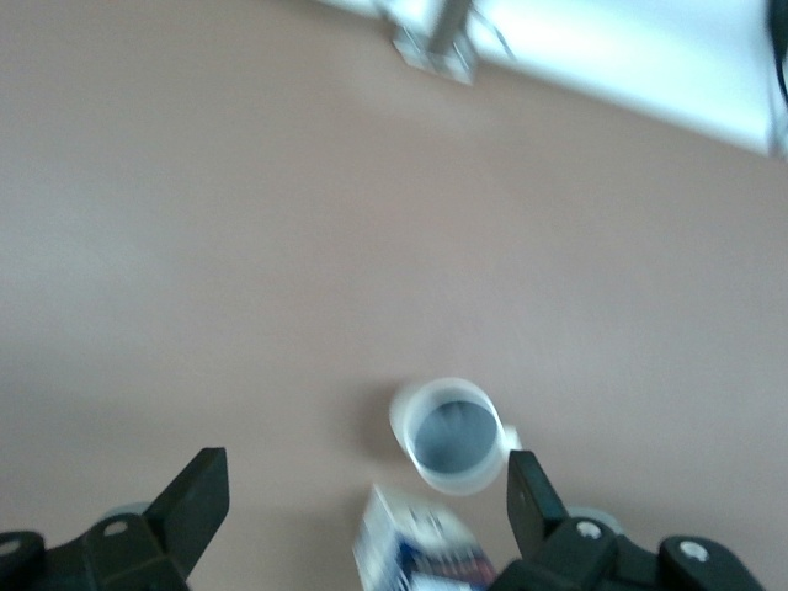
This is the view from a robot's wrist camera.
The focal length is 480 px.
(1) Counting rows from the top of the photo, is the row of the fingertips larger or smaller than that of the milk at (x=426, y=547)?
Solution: smaller
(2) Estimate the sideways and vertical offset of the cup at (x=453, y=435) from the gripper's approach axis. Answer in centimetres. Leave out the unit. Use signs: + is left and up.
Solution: (-6, -8)
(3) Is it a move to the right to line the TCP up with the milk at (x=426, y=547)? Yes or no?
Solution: yes
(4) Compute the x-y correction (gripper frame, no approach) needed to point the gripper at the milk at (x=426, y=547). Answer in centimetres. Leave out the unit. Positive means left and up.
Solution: (-3, -15)
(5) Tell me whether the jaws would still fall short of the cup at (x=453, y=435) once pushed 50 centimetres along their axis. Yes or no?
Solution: no
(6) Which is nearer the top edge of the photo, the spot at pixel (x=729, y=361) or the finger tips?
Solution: the spot at pixel (x=729, y=361)
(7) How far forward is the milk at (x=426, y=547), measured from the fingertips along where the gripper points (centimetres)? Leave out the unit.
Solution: 20
